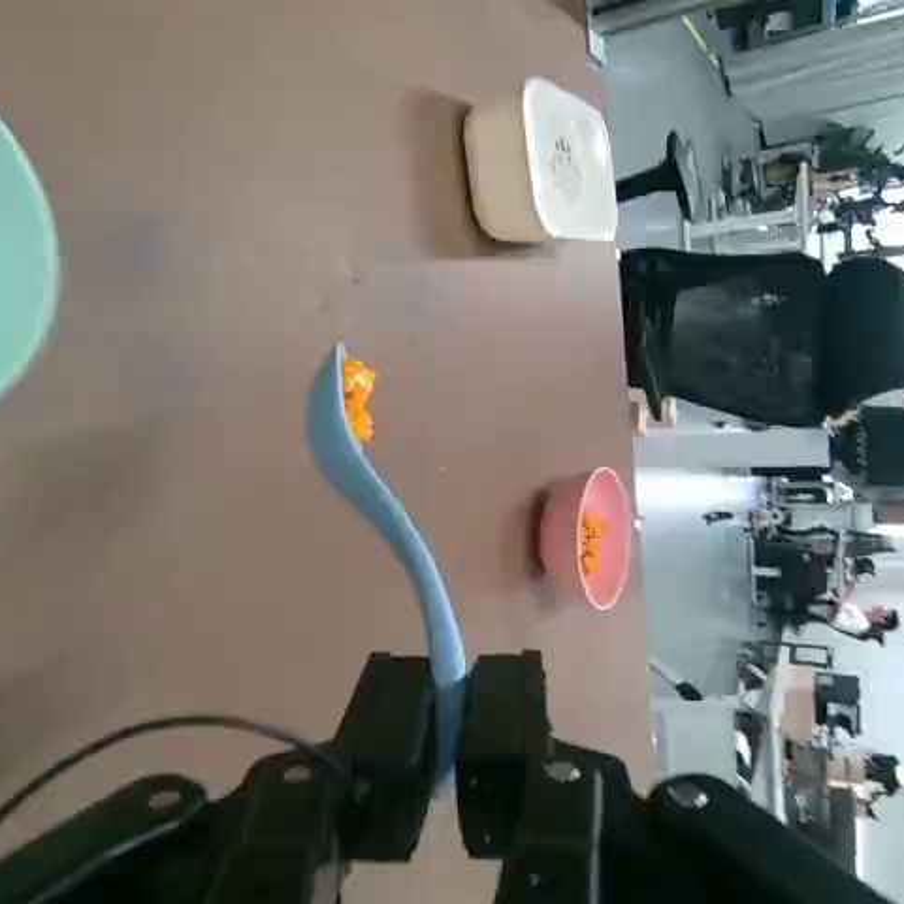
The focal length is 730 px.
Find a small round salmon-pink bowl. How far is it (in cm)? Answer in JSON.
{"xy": [560, 545], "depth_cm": 64.6}
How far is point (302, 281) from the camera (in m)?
0.41
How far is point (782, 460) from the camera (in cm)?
242.6
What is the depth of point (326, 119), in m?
0.43
